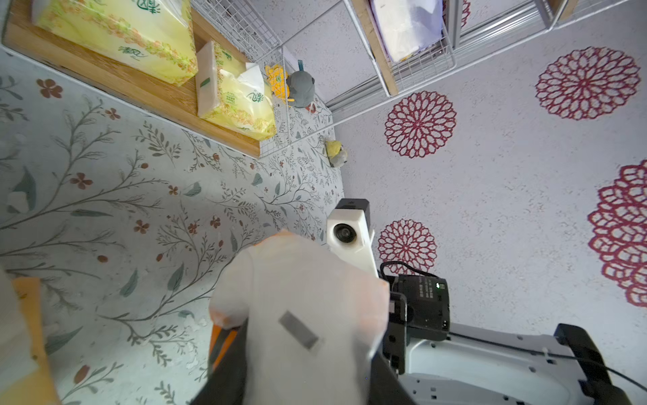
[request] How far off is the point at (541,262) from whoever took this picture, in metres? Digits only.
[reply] 0.564
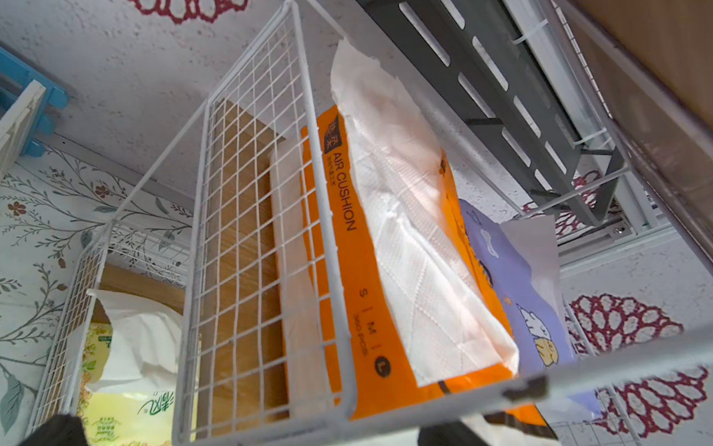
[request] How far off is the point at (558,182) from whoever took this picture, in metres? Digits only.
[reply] 0.455
